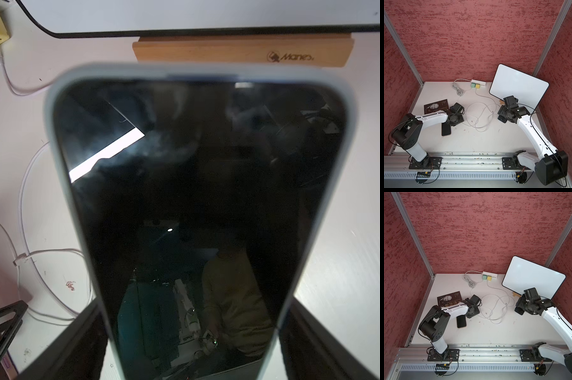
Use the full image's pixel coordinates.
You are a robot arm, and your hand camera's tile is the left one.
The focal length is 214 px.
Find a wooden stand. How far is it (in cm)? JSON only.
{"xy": [242, 49], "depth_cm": 18.3}
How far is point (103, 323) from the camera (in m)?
0.086
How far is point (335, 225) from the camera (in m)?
0.217
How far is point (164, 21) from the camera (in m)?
0.199
